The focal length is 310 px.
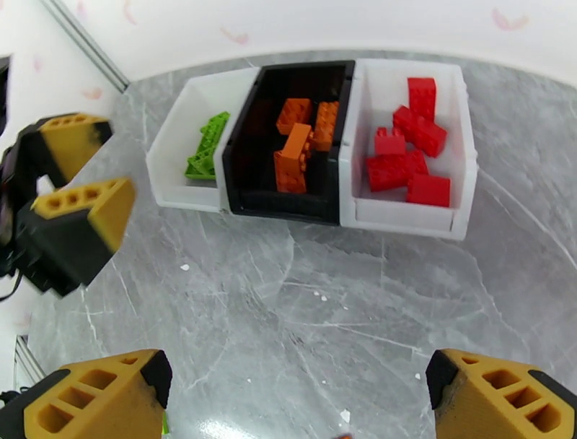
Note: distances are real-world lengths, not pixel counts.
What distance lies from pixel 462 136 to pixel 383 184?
10.0 cm

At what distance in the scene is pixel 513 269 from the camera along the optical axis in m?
0.238

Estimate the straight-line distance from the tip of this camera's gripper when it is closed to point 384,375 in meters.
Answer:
0.195

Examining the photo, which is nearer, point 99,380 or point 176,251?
point 99,380

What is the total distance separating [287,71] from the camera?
1.086 feet

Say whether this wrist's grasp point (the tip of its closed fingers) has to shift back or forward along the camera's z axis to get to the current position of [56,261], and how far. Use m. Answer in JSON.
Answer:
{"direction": "forward", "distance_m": 0.030}

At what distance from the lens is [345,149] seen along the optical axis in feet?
0.838

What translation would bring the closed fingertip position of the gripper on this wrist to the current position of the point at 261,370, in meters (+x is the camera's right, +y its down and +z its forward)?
(-0.037, 0.101, 0.187)

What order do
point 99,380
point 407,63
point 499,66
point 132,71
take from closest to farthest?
point 99,380, point 407,63, point 499,66, point 132,71

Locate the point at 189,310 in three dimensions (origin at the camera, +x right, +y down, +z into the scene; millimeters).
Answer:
(-125, 104, 328)

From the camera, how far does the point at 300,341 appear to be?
27.9 centimetres

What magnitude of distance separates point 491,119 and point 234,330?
40.1cm

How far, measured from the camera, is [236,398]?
0.889 ft

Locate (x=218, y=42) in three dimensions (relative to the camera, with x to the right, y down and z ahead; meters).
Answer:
(-0.155, -0.356, 0.506)

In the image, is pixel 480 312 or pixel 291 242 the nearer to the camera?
pixel 480 312

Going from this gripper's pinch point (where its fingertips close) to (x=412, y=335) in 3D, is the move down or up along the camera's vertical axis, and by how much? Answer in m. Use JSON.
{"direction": "down", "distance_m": 0.056}

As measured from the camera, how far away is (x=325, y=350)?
0.882 feet

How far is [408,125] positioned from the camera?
30.1 centimetres

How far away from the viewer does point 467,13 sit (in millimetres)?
303

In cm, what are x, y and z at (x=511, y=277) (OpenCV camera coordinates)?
(21.4, 5.5, 23.7)

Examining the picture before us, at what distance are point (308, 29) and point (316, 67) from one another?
0.192 meters

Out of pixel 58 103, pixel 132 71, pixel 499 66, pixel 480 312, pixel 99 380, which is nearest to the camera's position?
pixel 99 380

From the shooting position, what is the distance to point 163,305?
341 millimetres

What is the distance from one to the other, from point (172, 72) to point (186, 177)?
343 mm

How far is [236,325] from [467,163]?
0.274 m

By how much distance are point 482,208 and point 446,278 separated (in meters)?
0.087

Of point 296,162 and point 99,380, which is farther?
point 296,162
